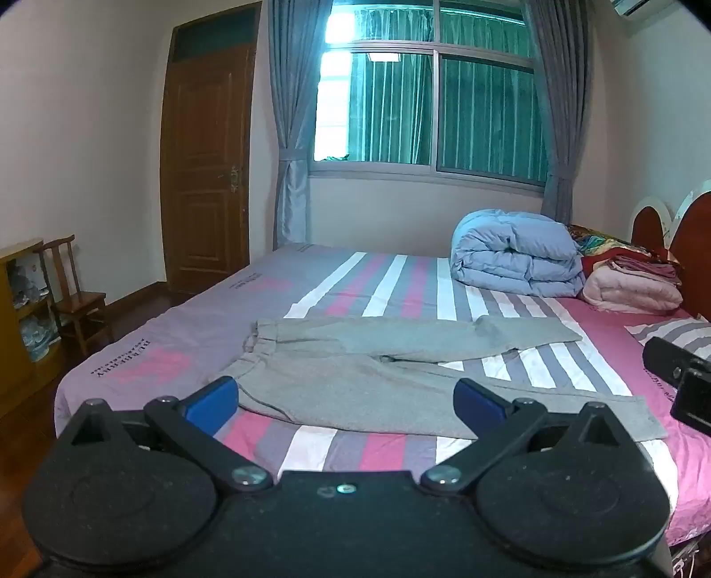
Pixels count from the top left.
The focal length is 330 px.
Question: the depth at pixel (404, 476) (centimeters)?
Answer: Approximately 6.1 centimeters.

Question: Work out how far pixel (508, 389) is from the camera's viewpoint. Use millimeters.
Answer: Approximately 572 millimeters.

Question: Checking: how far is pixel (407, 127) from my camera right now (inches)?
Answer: Approximately 76.8 inches.

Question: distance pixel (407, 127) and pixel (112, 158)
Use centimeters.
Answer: Approximately 213.8 centimeters.

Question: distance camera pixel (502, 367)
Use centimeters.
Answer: Approximately 66.5 centimeters.

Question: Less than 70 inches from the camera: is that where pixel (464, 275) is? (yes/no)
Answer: Yes.

